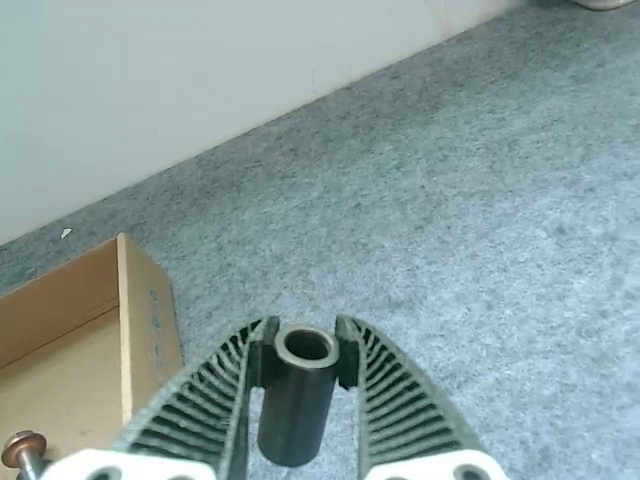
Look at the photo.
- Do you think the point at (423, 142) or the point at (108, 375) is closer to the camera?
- The point at (108, 375)
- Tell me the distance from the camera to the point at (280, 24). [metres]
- 0.382 meters
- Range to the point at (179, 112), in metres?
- 0.406 meters
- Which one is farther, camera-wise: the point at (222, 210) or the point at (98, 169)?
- The point at (98, 169)
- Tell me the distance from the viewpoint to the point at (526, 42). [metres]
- 0.378 meters
